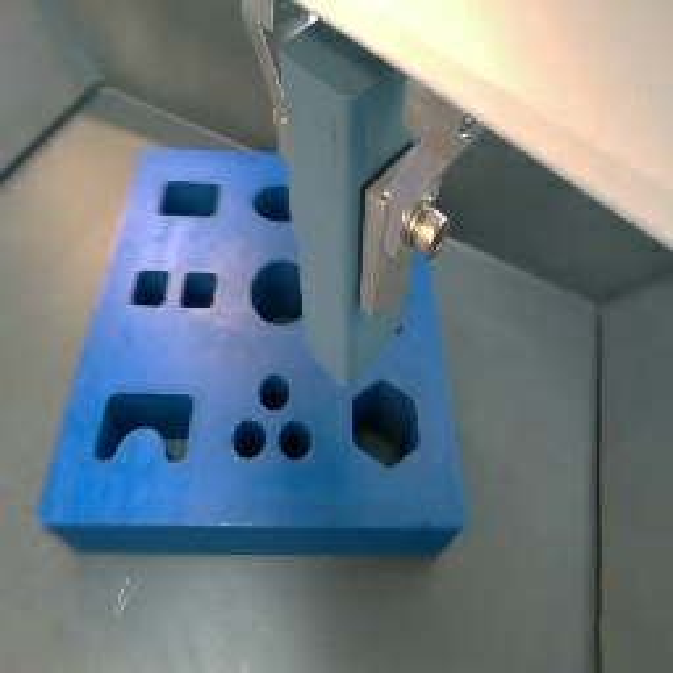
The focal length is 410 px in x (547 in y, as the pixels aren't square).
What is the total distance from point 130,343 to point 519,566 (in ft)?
0.897

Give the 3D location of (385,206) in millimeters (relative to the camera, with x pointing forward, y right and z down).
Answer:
(117, 16, -28)

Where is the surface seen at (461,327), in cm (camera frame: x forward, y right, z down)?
(34.5, 11.2, -0.6)

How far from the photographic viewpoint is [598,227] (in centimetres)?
33.5

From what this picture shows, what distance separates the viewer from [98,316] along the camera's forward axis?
0.871 feet

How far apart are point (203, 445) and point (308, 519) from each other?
68 mm

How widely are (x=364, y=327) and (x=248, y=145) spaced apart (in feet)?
1.023

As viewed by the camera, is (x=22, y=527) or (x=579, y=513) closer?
(x=22, y=527)

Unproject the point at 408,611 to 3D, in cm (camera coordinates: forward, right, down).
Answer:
(25.0, 4.9, 12.7)

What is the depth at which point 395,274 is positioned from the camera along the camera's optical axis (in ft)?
0.474

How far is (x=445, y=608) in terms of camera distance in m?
0.252

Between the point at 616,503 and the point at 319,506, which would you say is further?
the point at 616,503

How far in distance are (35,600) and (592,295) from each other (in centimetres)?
44.8

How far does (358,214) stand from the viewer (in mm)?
123

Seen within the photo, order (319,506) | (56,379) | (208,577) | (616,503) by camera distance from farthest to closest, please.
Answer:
(56,379)
(616,503)
(208,577)
(319,506)

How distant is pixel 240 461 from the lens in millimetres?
231

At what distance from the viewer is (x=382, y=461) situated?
0.947ft

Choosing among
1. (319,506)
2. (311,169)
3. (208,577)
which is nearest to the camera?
(311,169)

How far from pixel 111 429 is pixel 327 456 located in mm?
132

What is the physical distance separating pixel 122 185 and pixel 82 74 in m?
0.130

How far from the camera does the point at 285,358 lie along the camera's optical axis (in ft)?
0.857

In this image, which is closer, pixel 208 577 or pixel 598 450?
pixel 208 577

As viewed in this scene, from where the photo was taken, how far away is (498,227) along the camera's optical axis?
0.367 m
